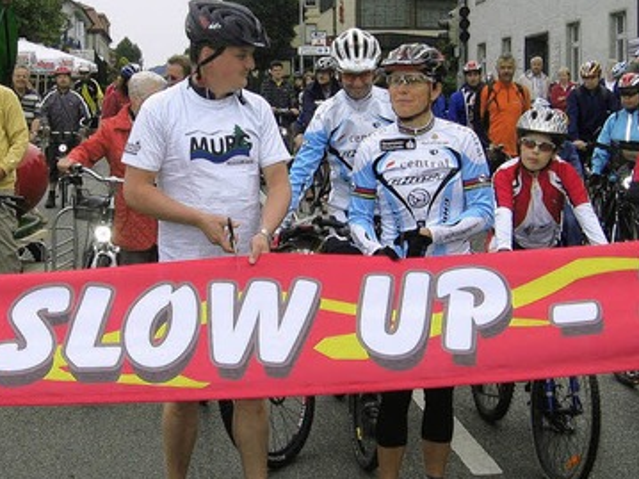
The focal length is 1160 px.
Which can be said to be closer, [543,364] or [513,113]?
[543,364]

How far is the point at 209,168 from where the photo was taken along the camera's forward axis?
4.54m

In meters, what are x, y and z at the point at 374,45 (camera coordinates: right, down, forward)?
(0.33, -1.16, 6.90)

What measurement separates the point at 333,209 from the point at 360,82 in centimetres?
78

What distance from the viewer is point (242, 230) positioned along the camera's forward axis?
459cm

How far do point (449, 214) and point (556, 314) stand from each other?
0.66 metres

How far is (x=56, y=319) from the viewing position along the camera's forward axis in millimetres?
4303

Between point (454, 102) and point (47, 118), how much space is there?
615cm

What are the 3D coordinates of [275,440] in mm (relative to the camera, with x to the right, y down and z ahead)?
(-219, 975, 5718)

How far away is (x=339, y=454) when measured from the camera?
582cm

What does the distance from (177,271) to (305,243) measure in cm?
142

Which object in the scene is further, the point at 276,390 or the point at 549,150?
the point at 549,150

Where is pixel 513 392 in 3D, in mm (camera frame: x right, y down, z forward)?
(1046, 825, 6448)

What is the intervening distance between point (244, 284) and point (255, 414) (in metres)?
0.57

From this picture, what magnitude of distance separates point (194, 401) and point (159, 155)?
0.96 metres

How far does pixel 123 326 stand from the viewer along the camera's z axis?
14.1 ft

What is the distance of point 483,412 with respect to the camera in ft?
21.4

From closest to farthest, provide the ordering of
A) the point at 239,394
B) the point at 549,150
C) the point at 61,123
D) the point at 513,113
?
the point at 239,394 → the point at 549,150 → the point at 513,113 → the point at 61,123

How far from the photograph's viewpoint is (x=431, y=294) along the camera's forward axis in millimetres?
4470

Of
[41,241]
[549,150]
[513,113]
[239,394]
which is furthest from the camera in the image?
[513,113]

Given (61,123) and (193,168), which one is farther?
(61,123)

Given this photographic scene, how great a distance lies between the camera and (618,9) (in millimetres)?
29246

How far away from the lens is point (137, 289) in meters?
4.36
